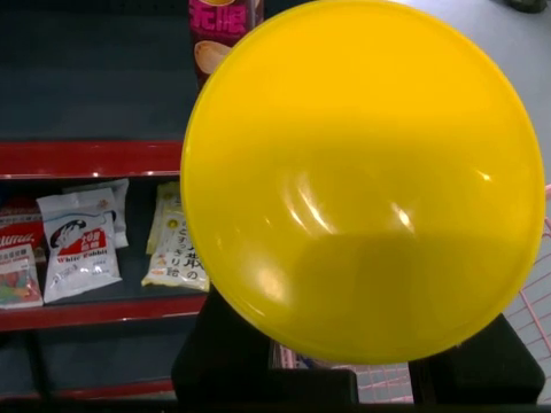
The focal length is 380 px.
Looking at this photo, is point (150,78) farther from the camera than point (83,348)? nope
Figure out the depth difference between point (75,340) and the closer point (85,138)
In millimetres, please. Digits only. 652
What depth does the camera see point (154,379) at in millimetres? Digits only. 1032
Between point (154,379) and point (85,138), how far is it in millimetres? Digits only. 812
Please determine whether point (78,96) is closer to the camera than point (109,279). yep
